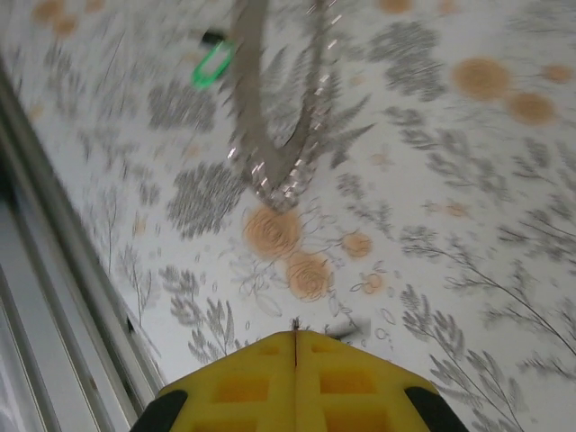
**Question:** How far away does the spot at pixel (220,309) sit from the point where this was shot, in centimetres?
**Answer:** 23.0 centimetres

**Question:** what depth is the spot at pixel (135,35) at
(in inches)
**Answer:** 13.3 inches

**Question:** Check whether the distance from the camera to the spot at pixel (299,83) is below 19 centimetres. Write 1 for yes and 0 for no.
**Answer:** 0

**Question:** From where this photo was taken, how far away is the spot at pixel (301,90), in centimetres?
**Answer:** 28.5 centimetres

